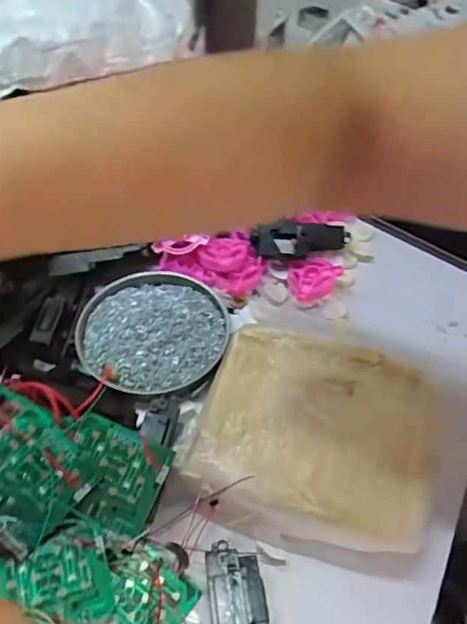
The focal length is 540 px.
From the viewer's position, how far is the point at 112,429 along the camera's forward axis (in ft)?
1.296

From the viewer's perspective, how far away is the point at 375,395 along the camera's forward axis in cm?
44.2

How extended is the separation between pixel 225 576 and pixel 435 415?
20.2cm

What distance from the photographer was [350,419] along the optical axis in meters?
0.423

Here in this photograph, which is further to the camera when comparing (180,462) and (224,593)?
(180,462)

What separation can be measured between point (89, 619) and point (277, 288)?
341 millimetres

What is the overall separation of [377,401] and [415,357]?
0.271 ft

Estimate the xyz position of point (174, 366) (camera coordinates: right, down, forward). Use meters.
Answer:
(-0.052, 0.049, 0.481)

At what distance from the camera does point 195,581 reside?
380 mm

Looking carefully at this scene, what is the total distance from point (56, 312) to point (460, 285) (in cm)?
39.6

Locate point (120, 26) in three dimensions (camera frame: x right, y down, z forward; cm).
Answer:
(-11.8, -29.7, 57.4)

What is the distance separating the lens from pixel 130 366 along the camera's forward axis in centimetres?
46.9

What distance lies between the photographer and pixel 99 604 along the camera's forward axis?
328 mm

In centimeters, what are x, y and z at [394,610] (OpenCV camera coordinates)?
(11.1, 20.6, 37.2)

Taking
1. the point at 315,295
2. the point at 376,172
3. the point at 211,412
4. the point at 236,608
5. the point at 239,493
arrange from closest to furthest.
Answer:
the point at 376,172
the point at 236,608
the point at 239,493
the point at 211,412
the point at 315,295

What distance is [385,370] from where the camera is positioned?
1.497 ft

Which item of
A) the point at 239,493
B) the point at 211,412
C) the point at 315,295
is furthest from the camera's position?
the point at 315,295

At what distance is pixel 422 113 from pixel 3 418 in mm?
320

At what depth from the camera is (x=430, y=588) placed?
0.375 metres

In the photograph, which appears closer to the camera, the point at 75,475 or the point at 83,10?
the point at 75,475

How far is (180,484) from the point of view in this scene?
0.401 meters

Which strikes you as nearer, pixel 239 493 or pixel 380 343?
pixel 239 493

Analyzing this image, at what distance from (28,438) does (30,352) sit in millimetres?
99
